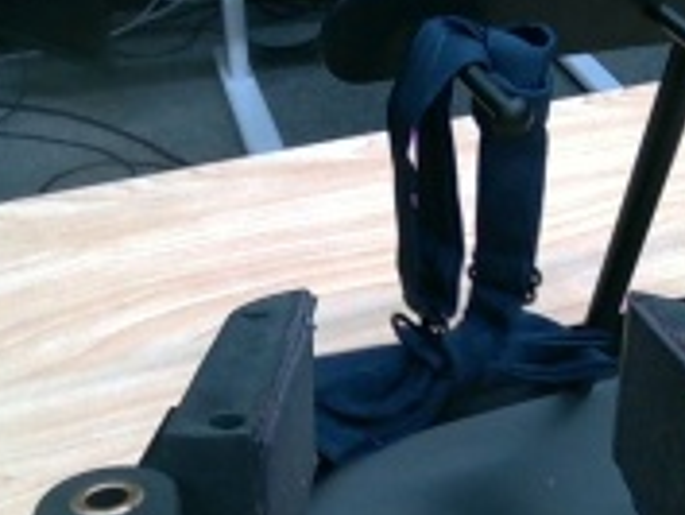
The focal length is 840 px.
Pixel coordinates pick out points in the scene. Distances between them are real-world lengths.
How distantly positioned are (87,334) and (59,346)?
0.041ft

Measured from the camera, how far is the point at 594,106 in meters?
0.53

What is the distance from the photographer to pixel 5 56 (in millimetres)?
1806

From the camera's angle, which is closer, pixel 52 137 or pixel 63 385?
pixel 63 385

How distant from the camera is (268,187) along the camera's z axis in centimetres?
46.6

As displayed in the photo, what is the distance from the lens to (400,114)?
19.2cm

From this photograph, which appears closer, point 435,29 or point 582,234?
point 435,29

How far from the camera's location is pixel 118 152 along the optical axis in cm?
157.2

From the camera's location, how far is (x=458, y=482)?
0.32 metres

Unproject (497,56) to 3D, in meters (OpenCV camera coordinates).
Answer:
(0.035, -0.044, 0.188)

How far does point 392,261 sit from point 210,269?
0.09 meters

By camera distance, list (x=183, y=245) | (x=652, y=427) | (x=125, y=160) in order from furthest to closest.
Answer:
(x=125, y=160) → (x=183, y=245) → (x=652, y=427)

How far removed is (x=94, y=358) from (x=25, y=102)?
1.45m

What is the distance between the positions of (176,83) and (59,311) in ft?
4.67

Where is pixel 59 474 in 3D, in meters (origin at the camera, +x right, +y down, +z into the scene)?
(-0.109, 0.084, 0.326)

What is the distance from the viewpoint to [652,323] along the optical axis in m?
0.09

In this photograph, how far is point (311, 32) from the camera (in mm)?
1920

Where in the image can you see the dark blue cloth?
(458, 265)
